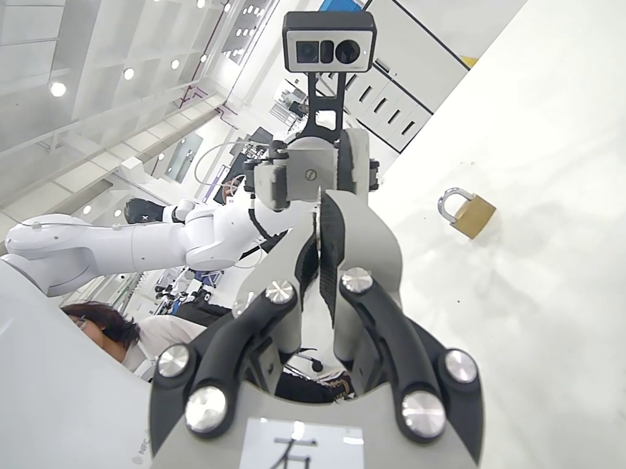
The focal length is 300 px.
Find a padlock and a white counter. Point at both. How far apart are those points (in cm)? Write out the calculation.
Padlock: pixel (471, 216), depth ≈ 32.1 cm
White counter: pixel (573, 135), depth ≈ 27.5 cm
Difference in the image plane ≈ 11.1 cm
Depth difference = 32.1 − 27.5 = 4.6 cm
Distance = √(difference in the image plane² + depth difference²) = √(11.1² + 4.6²) = 12.0 cm
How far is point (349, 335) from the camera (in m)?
0.089
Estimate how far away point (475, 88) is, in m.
0.486
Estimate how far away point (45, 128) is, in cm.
383.4
